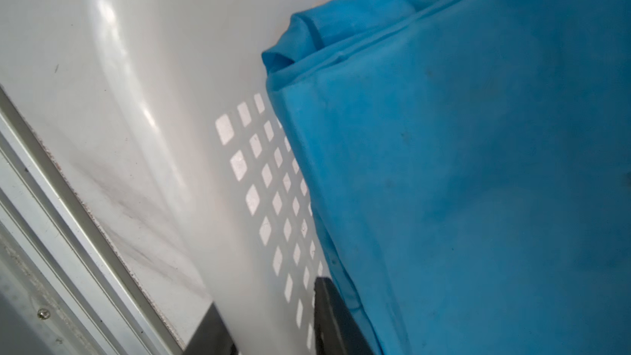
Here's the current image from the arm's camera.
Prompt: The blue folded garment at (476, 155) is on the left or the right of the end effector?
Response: Right.

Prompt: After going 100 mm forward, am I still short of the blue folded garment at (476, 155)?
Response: No.

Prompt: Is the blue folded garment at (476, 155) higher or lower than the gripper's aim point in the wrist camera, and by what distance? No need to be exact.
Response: Up 27 mm.

